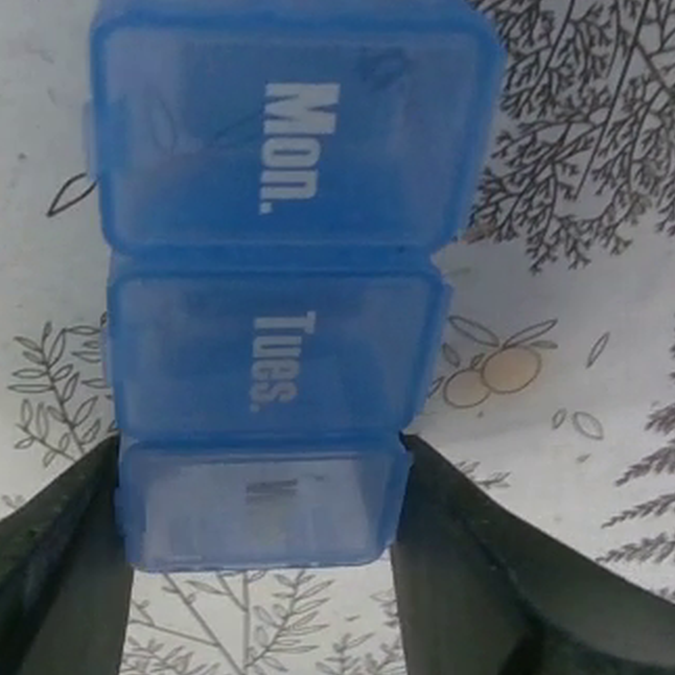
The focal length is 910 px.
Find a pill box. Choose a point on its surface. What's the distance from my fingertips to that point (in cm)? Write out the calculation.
Where the fingertips would meet: pixel (260, 449), depth ≈ 14.9 cm
Pill box: pixel (297, 67), depth ≈ 8.7 cm
Ahead = object depth - fingertip depth = 8.7 - 14.9 = -6.2 cm
Right of the fingertips ≈ 0.4 cm
Down from the fingertips ≈ -4.4 cm
Straight-line distance = √(ahead² + right² + down²) = √((-6.2)² + 0.4² + (-4.4)²) = 7.6 cm
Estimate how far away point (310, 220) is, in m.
0.100
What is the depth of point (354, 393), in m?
0.117
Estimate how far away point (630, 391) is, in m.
0.152
